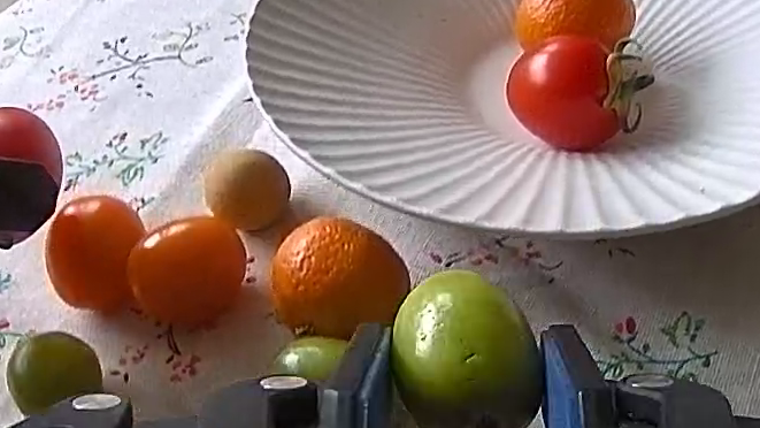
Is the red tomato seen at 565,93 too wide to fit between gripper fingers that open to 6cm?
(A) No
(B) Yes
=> (A)
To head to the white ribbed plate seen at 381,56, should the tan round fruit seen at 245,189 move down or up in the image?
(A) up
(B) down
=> (A)
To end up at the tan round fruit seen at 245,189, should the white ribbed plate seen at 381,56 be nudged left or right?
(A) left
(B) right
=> (A)
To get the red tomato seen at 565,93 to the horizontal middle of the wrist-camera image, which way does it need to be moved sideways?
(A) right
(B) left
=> (B)
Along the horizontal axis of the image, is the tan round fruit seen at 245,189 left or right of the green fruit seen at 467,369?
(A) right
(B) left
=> (B)
